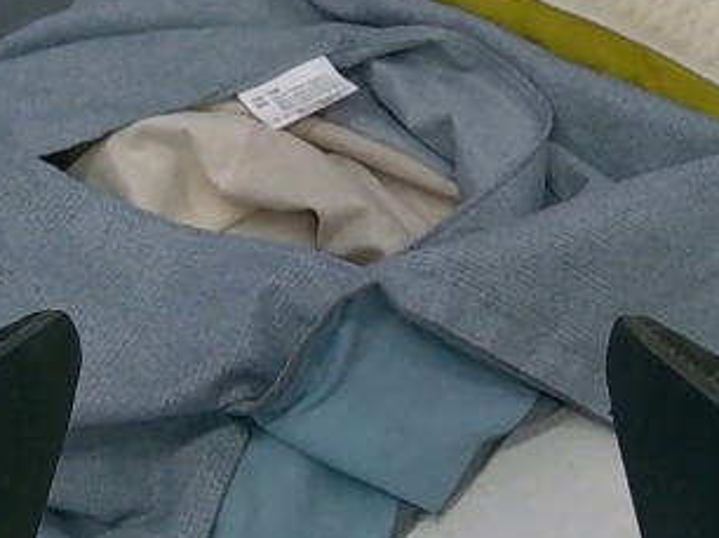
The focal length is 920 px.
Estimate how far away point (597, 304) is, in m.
0.39
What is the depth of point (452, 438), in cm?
37.9
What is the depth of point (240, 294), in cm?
36.3
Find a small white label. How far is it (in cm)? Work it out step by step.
Pixel: (297, 90)
Opposite edges: (251, 116), (340, 73)
Apparent size = sqrt((340 - 251)^2 + (116 - 73)^2) = 99 px
Real size: about 4.9 cm
Distance from the camera = focal length * real size / apparent size = 920 * 4.9 / 99 = 45.5 cm
